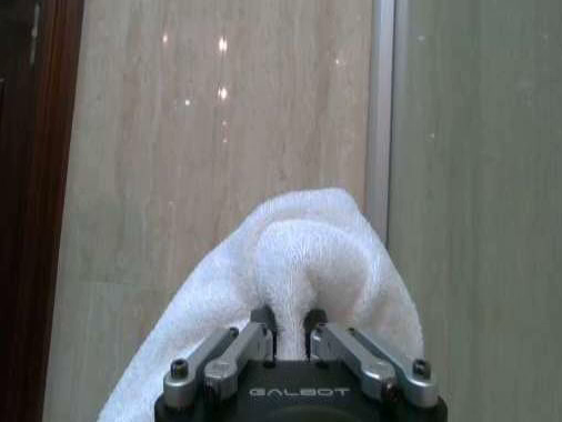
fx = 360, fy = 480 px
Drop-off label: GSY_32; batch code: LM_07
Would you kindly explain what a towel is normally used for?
A towel is normally used for drying or wiping things.
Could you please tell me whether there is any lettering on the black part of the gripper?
Yes, there is lettering on the black part of the gripper.
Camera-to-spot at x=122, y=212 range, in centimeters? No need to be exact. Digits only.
58
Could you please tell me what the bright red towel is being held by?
The towel is white; a gripper holds it.
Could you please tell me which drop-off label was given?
GSY_32
